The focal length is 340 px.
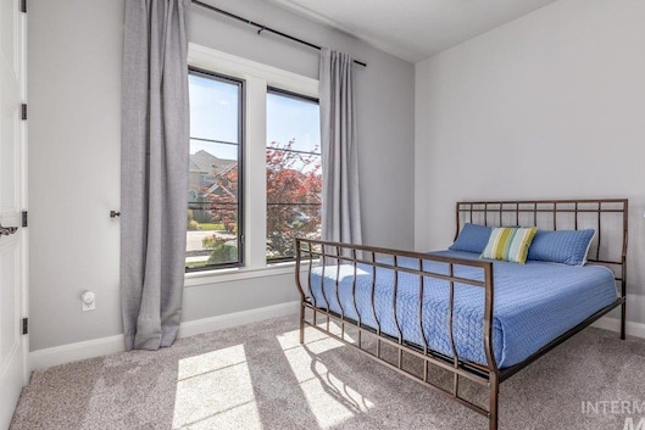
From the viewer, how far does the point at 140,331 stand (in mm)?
2452

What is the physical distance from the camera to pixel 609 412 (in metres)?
1.61

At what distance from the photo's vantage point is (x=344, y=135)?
11.5 ft

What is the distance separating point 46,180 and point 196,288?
1208mm

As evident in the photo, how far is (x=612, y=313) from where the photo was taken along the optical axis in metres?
2.74

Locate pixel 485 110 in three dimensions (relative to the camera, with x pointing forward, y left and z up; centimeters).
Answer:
(359, -177, 113)

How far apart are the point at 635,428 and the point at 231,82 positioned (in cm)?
345

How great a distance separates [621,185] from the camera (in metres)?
2.69

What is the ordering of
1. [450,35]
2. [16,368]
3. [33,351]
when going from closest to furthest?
[16,368] < [33,351] < [450,35]

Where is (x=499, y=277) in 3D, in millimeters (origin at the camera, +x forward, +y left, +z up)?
(2161, -1154, -404)

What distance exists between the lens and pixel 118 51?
2.48m

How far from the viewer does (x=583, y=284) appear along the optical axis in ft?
6.54

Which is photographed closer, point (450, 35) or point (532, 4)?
point (532, 4)

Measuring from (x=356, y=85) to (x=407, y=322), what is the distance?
2.87 meters

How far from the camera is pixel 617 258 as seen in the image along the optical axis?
272cm

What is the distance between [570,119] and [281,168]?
106 inches

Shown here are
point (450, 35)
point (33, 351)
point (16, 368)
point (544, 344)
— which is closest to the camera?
point (544, 344)

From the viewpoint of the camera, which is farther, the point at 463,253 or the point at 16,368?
the point at 463,253

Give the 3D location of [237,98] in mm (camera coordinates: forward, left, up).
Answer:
(3074, 744, 1035)

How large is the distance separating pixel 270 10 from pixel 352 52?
101 cm

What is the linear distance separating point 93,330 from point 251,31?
2648mm

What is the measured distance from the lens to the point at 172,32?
2.59 m

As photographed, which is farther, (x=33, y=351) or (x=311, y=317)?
(x=311, y=317)
